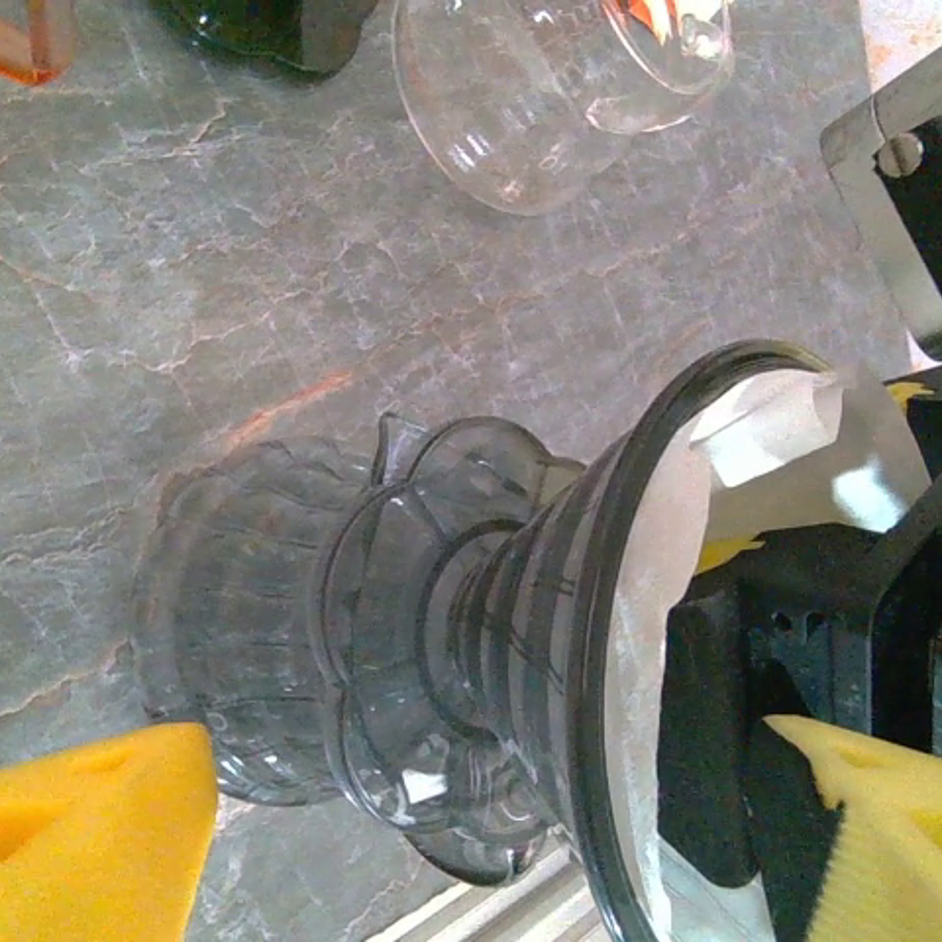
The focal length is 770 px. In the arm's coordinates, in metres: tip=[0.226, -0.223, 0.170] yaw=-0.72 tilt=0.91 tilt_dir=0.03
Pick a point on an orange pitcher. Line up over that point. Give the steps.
Orange pitcher: pixel (32, 53)
Spot straight below the gripper: (89, 654)
Offset right in the picture ≈ -0.032 m
Offset up in the picture ≈ 0.137 m
Picture right, in the arm's axes = (cos(yaw), sin(yaw)) = (cos(-0.72), sin(-0.72)) = (0.752, -0.659)
Picture up, in the arm's axes = (-sin(yaw), cos(yaw)) = (0.659, 0.752)
Move = offset right · picture right + offset up · picture up = -0.032 · (0.752, -0.659) + 0.137 · (0.659, 0.752) = (0.066, 0.124) m
New position = tip + move = (0.226, -0.223) + (0.066, 0.124) = (0.292, -0.099) m
Length of the move = √(0.066² + 0.124²) = 0.140 m
Already lined up (within 0.02 m)? 0.140 ≥ 0.02, so no
